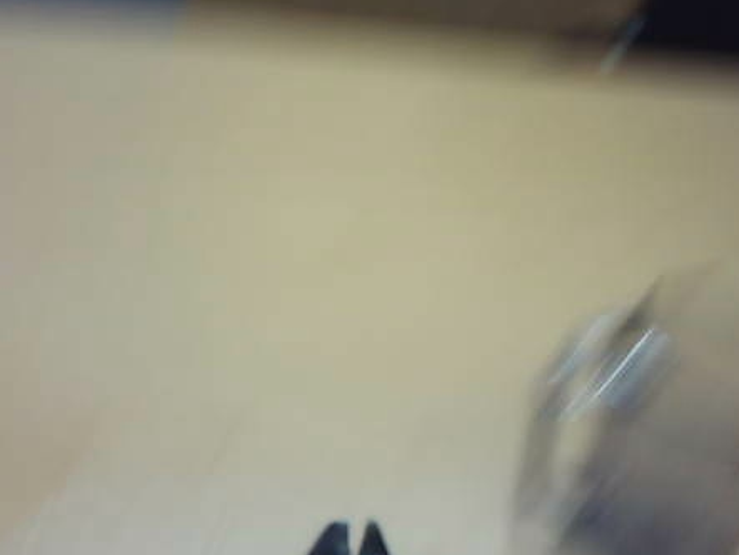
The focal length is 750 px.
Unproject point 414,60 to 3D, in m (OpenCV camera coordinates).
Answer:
(0.062, -0.300, 1.035)

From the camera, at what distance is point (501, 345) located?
47.8cm

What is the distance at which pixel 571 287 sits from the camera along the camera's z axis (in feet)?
1.796

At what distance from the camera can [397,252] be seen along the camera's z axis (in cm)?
56.9

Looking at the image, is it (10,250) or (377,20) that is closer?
(10,250)

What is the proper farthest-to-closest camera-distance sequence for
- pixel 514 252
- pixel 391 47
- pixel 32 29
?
pixel 391 47
pixel 32 29
pixel 514 252

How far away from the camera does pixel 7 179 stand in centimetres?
61.6

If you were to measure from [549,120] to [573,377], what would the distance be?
488mm

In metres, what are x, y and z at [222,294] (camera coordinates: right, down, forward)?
(-0.095, 0.011, 0.503)

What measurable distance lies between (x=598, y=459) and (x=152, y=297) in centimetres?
30.2

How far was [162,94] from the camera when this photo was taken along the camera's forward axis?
819 mm

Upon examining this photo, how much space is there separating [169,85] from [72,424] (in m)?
0.534

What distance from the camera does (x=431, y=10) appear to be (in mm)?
1496

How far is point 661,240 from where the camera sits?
2.054 feet

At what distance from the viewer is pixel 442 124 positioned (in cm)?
82.9

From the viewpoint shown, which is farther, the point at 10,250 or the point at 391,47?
the point at 391,47

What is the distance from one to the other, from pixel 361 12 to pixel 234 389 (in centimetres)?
122.5

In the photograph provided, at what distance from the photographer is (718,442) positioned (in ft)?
0.867

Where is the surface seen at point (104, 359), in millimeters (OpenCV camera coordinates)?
(-147, 45, 439)

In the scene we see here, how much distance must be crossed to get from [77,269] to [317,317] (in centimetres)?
16.2

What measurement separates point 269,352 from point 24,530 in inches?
6.22

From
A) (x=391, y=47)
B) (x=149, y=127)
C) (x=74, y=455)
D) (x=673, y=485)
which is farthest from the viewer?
(x=391, y=47)

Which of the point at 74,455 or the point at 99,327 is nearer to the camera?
the point at 74,455
